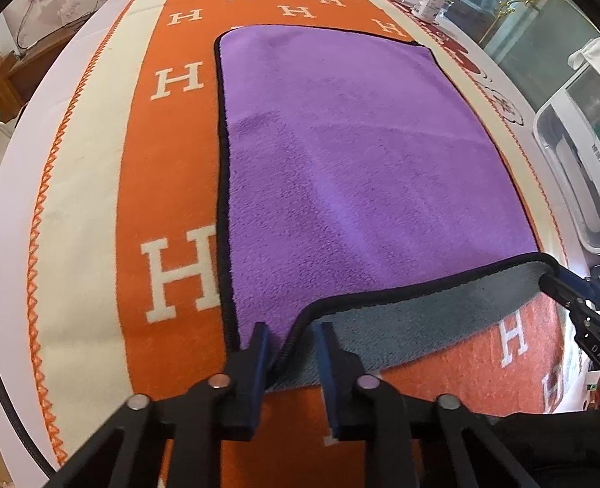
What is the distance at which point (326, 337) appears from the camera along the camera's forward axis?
0.337ft

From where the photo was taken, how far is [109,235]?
0.431ft

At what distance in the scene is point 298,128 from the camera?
0.173 metres

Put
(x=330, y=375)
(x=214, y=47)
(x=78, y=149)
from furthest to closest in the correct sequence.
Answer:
(x=214, y=47), (x=78, y=149), (x=330, y=375)

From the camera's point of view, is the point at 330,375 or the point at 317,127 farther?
the point at 317,127

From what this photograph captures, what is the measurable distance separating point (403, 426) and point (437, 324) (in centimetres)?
9.7

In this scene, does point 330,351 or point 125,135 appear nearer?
point 330,351

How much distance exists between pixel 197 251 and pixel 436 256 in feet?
0.485

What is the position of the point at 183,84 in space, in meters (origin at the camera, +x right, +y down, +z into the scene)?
(-0.096, -0.137, 0.182)

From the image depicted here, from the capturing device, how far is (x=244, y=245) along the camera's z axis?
0.139 metres

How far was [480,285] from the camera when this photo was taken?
147 mm

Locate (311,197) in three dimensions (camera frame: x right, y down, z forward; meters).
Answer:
(0.007, -0.027, 0.155)

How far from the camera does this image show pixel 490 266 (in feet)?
0.506

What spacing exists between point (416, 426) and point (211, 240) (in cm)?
13.0

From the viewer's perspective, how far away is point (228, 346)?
123 millimetres

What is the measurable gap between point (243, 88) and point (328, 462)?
10.03 inches

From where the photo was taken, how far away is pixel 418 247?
0.161m

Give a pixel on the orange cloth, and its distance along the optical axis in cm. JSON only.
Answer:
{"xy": [169, 151], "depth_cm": 15.7}
